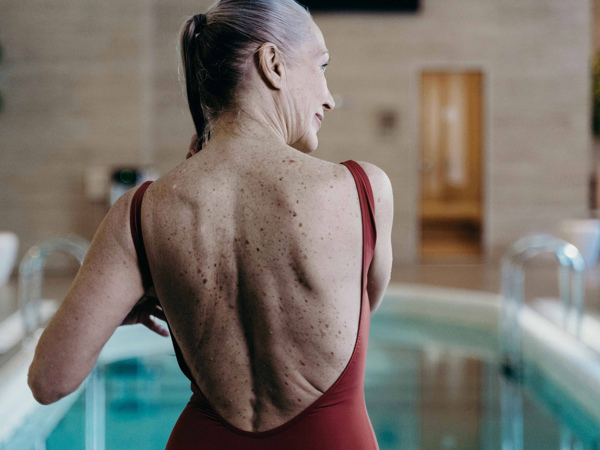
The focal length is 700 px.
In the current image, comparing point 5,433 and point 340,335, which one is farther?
point 5,433

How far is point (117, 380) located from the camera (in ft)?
14.5

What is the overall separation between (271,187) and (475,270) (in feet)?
25.2

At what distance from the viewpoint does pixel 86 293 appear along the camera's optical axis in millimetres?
802

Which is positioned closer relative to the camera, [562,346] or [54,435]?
[54,435]

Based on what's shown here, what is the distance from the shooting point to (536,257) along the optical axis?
8795mm

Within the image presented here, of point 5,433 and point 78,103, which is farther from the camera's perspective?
point 78,103

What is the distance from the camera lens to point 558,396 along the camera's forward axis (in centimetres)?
400

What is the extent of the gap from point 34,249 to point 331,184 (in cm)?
420

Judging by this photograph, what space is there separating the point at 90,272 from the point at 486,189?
336 inches

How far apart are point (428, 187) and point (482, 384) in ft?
18.5

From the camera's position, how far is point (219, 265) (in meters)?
0.82

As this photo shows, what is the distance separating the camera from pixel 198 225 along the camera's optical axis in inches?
32.1

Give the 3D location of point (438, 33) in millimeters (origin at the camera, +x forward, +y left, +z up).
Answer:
(8704, -1697, 2354)

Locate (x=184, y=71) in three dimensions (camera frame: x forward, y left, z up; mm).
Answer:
(932, 153, 205)

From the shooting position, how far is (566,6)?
8.73 metres

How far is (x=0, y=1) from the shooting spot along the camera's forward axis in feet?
25.2

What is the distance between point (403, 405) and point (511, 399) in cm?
65

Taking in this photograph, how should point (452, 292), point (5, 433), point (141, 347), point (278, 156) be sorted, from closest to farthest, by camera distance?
point (278, 156) → point (5, 433) → point (141, 347) → point (452, 292)

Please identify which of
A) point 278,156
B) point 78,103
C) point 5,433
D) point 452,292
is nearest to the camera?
point 278,156

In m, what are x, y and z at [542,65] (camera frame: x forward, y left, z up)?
(8.80, -2.99, 1.97)

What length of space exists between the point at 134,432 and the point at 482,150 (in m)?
6.56

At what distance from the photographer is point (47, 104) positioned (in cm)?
786
